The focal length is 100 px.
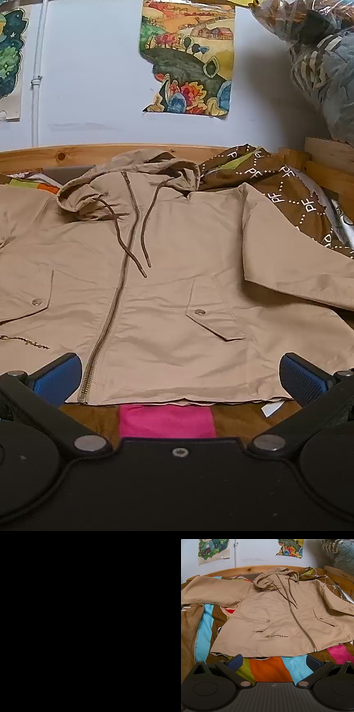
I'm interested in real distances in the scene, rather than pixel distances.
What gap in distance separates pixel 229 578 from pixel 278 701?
666 millimetres

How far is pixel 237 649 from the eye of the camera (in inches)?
10.77

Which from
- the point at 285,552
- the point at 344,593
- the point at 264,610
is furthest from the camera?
the point at 285,552

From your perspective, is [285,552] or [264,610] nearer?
[264,610]

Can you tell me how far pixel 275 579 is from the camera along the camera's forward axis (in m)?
0.585

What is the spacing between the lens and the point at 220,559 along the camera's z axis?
573 mm

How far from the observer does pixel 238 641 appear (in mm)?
298

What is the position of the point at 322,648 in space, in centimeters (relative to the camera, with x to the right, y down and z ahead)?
(17.2, 7.2, 27.2)

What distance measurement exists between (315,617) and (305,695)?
46.2cm

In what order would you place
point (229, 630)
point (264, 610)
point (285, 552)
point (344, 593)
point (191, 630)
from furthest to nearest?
point (285, 552), point (344, 593), point (264, 610), point (229, 630), point (191, 630)

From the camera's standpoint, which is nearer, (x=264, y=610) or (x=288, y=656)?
(x=288, y=656)

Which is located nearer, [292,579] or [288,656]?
[288,656]

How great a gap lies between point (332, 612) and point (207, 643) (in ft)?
1.880

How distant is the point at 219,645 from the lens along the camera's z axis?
0.883 ft

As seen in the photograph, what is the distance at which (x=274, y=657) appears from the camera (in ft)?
0.840

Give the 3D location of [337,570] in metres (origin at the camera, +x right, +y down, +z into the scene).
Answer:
(0.576, -0.483, 0.581)

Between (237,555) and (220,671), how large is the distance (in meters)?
0.800

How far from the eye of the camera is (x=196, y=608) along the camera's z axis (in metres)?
0.315

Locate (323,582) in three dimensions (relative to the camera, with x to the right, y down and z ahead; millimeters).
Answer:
(394, -317, 583)

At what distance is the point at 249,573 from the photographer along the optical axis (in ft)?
2.122

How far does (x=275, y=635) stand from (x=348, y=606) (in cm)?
50.4

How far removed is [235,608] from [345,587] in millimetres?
782

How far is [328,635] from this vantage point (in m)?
0.323
